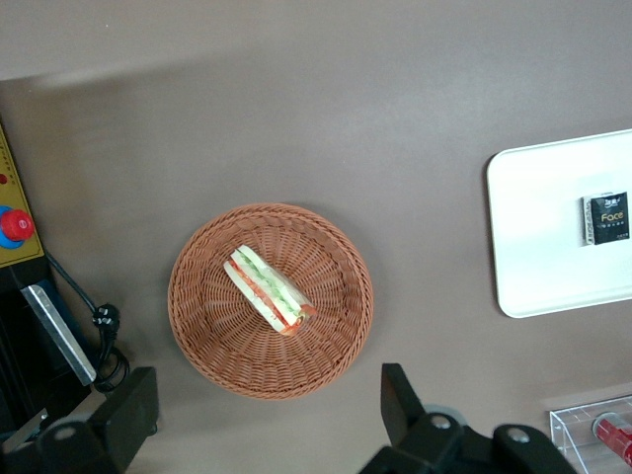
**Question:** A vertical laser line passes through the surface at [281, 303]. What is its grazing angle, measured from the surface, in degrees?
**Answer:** 51

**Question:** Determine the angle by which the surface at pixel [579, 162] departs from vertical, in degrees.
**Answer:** 90

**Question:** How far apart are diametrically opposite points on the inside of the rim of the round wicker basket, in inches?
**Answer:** 10.7

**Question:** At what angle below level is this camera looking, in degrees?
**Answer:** 82

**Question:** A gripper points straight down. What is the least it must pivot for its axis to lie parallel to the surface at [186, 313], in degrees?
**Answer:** 26

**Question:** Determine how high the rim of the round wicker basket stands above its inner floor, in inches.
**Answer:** 1.7

